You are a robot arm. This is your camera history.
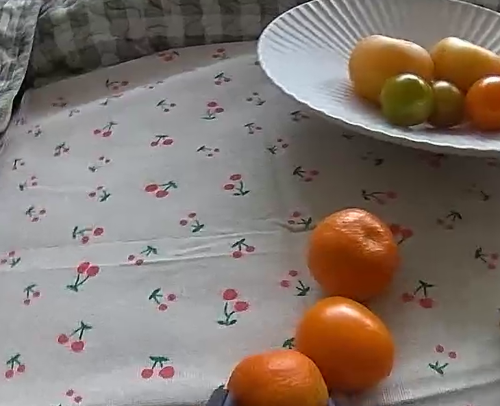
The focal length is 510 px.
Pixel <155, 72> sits 0.374 m from the camera.
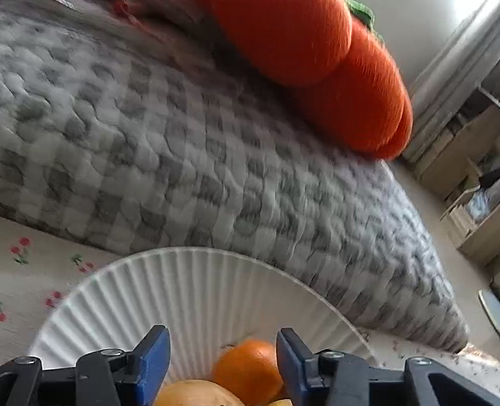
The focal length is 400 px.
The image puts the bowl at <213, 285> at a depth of 0.214 m.
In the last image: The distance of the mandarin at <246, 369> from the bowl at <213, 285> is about 0.054 m.
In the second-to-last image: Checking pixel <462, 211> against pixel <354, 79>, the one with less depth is pixel <462, 211>.
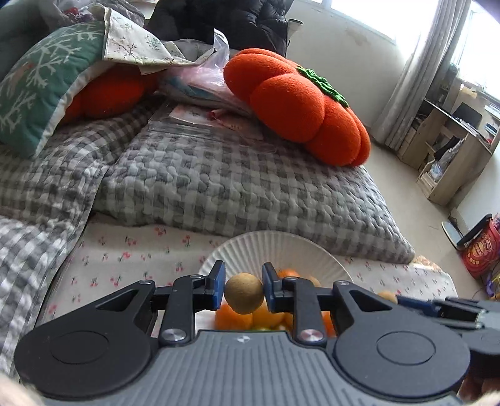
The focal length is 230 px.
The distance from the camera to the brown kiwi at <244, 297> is 0.126 m.
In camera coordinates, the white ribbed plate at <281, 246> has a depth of 0.309 m.
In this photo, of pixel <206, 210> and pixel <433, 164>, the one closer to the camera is pixel <206, 210>.
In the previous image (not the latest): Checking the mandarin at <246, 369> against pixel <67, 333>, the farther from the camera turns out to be the mandarin at <246, 369>.
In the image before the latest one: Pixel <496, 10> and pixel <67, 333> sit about 2.384 m from each other.
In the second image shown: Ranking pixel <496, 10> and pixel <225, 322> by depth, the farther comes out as pixel <496, 10>.
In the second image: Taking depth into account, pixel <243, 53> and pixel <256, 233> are 0.160 m apart.
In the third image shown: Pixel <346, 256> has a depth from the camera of 0.362 m.
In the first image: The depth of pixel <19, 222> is 0.269 m.
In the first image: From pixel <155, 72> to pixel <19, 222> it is 0.161 m.
